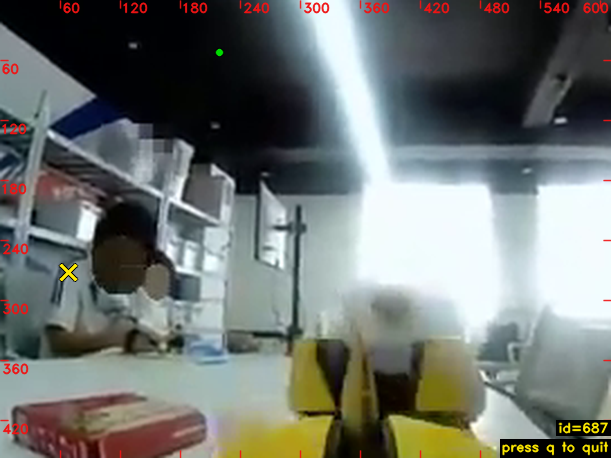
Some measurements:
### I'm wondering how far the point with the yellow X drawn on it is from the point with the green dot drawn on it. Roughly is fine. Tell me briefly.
approx 2.3 m

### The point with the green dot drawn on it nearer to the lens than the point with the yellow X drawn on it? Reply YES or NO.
NO

